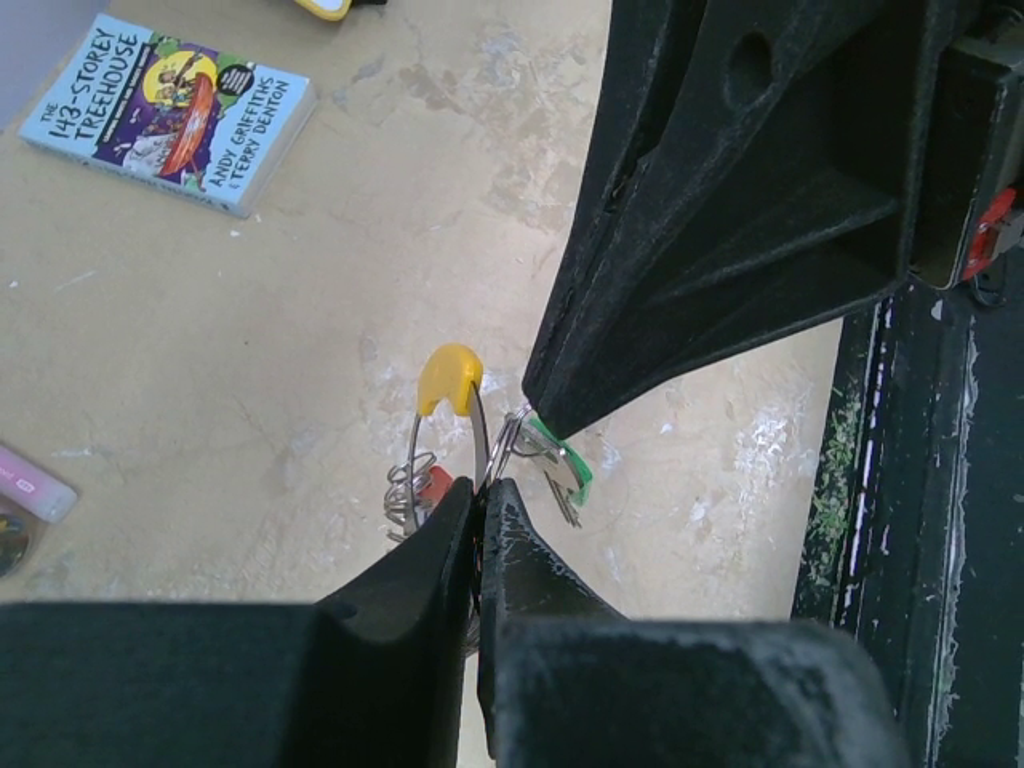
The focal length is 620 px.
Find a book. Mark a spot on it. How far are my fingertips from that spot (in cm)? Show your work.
Where the fingertips would meet: at (485, 494), depth ~ 14.8 cm
Book: at (197, 120), depth ~ 49.9 cm
Forward = object depth - fingertip depth = 49.9 - 14.8 = 35.1 cm
Right of the fingertips ~ -25.3 cm
Down from the fingertips ~ -24.3 cm
Total distance = sqrt(forward**2 + right**2 + down**2) = sqrt(35.1**2 + (-25.3)**2 + (-24.3)**2) = 49.6 cm
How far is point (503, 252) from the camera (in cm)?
48.7
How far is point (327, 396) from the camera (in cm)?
44.1
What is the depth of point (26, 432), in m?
0.425
